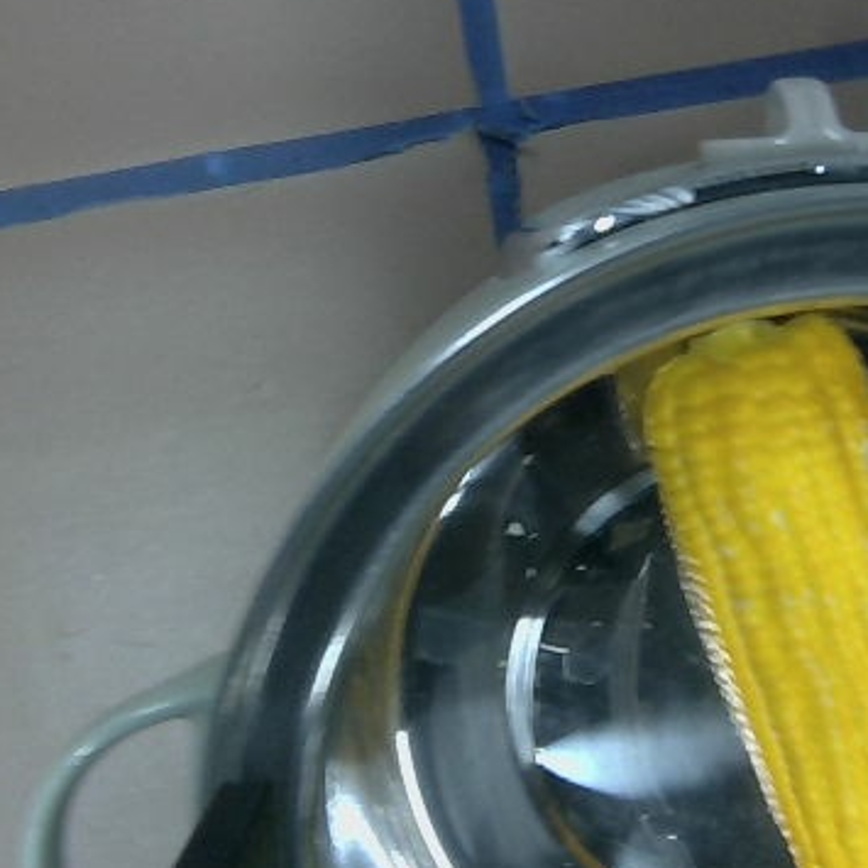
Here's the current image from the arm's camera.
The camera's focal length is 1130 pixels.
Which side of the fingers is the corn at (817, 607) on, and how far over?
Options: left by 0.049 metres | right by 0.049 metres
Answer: right by 0.049 metres
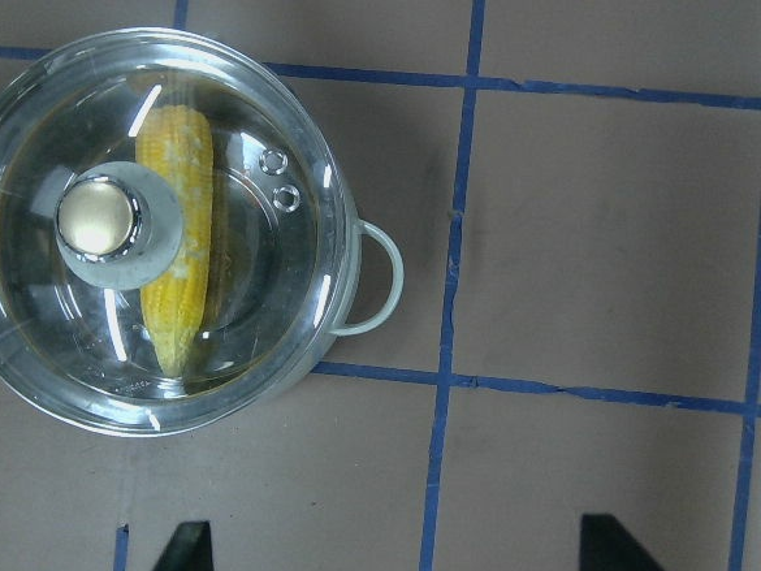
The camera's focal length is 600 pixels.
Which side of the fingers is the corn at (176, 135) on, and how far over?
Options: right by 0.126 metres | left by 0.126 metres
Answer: left by 0.126 metres
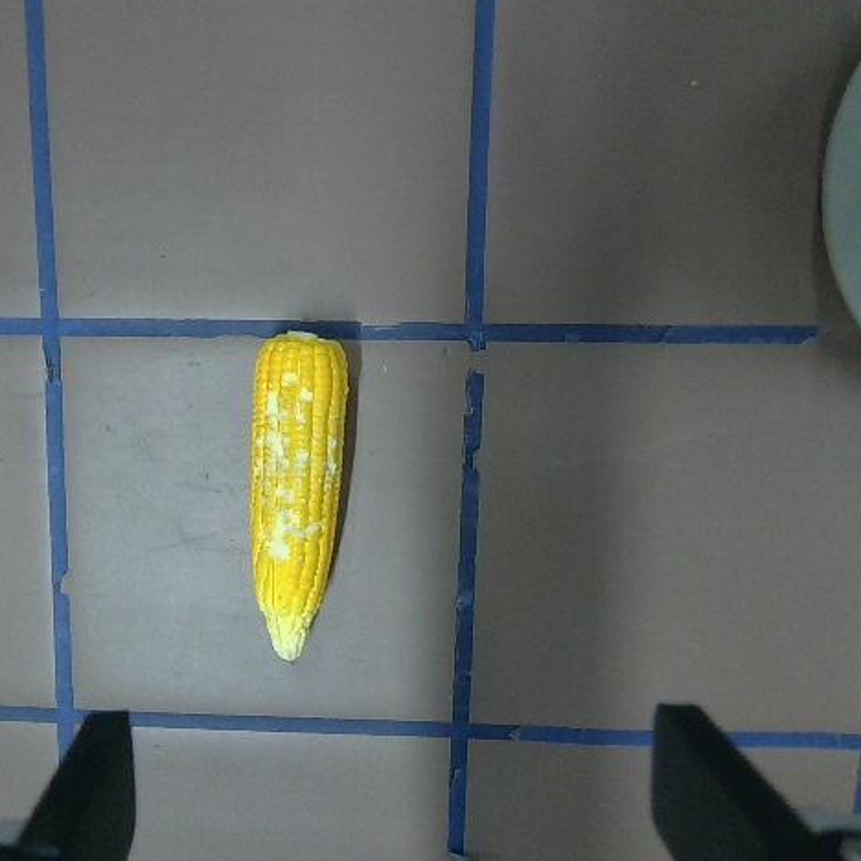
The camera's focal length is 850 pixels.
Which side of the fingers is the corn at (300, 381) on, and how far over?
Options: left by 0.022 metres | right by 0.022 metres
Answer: left by 0.022 metres
